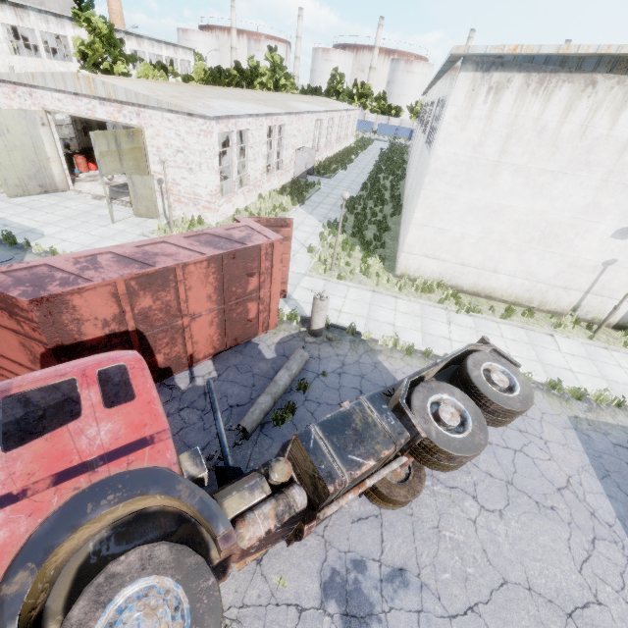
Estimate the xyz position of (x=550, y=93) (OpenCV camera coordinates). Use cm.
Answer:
(742, -690, 984)

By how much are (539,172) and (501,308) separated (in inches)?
209

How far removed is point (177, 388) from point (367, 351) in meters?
5.59

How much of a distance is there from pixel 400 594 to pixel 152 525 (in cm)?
430

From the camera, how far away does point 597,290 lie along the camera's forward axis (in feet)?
41.2

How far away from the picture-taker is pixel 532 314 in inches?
510

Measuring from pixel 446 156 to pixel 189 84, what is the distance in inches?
721

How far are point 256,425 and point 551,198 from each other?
12.6m

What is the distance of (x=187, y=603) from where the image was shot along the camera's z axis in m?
2.76

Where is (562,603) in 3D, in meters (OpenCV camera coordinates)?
(4.22, 4.92, 5.32)

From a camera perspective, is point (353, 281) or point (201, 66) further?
point (201, 66)

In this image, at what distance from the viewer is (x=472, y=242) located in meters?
12.8

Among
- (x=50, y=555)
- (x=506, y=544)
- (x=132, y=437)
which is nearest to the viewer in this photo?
(x=50, y=555)

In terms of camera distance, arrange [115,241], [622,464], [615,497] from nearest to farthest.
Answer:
[615,497]
[622,464]
[115,241]

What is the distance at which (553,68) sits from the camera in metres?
9.52

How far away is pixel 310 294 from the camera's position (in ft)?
40.4

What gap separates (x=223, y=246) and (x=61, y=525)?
237 inches

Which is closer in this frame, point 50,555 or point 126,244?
point 50,555

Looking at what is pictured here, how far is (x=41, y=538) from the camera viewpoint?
2742 mm

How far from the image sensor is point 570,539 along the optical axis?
20.3ft

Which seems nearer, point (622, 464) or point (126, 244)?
point (126, 244)

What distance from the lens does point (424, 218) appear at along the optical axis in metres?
12.8

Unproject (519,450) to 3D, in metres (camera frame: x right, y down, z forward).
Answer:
(5.04, 3.35, 7.70)
